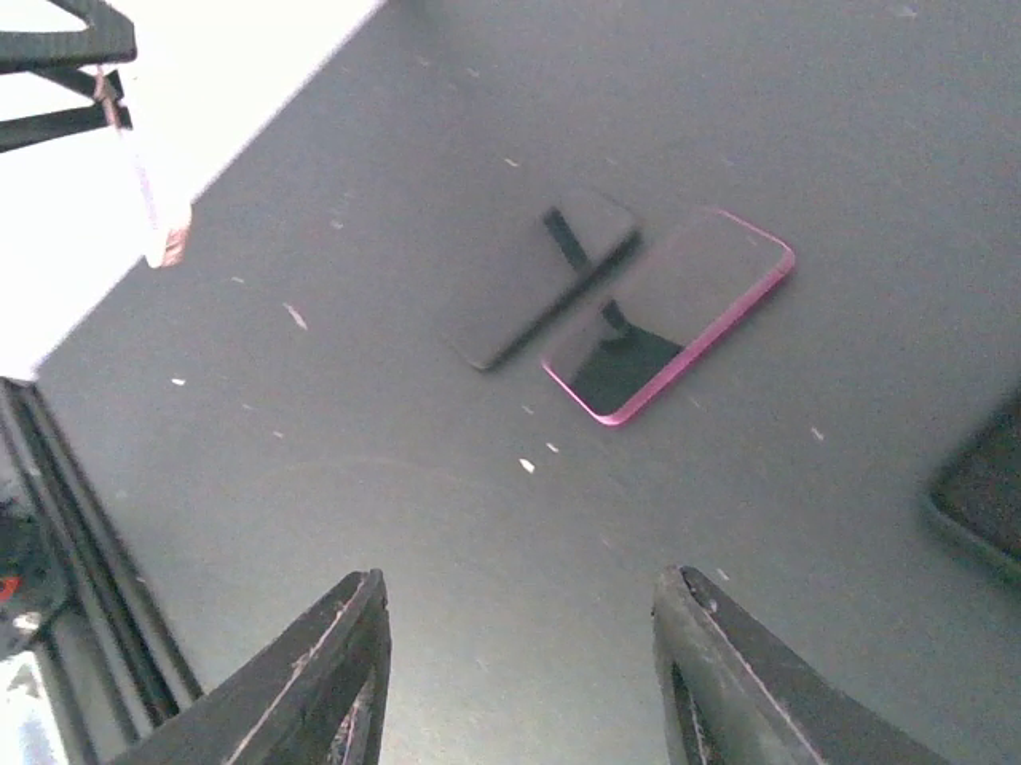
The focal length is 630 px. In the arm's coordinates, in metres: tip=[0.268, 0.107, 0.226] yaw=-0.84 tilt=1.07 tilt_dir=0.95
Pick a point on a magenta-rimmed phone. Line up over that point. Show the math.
Magenta-rimmed phone: at (670, 314)
Where the gripper would land: (712, 721)
Gap right in the picture ~ 0.012 m (as if seen from straight overhead; perspective puts the point's pixel left of the landing spot)
Gap up in the picture ~ 0.211 m
Picture right, in the arm's axes = (cos(yaw), sin(yaw)) = (cos(-0.84), sin(-0.84)) = (0.667, -0.745)
Picture up, in the arm's axes = (-sin(yaw), cos(yaw)) = (0.745, 0.667)
Move = gap right * picture right + gap up * picture up = 0.012 * (0.667, -0.745) + 0.211 * (0.745, 0.667) = (0.165, 0.132) m
Goal = tip + move = (0.268, 0.107) + (0.165, 0.132) = (0.433, 0.239) m
Distance to move = sqrt(0.165**2 + 0.132**2) = 0.211 m
Lined up already (within 0.02 m)? 0.211 >= 0.02, so no
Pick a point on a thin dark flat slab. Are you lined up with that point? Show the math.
Thin dark flat slab: at (543, 279)
Where the gripper would land: (712, 721)
Gap right in the picture ~ -0.068 m
Gap up in the picture ~ 0.269 m
Picture right, in the arm's axes = (cos(yaw), sin(yaw)) = (cos(-0.84), sin(-0.84)) = (0.667, -0.745)
Picture up, in the arm's axes = (-sin(yaw), cos(yaw)) = (0.745, 0.667)
Move = gap right * picture right + gap up * picture up = -0.068 * (0.667, -0.745) + 0.269 * (0.745, 0.667) = (0.155, 0.230) m
Goal = tip + move = (0.268, 0.107) + (0.155, 0.230) = (0.423, 0.337) m
Distance to move = sqrt(0.155**2 + 0.230**2) = 0.277 m
Lined up (within 0.02 m)? 0.277 >= 0.02, so no
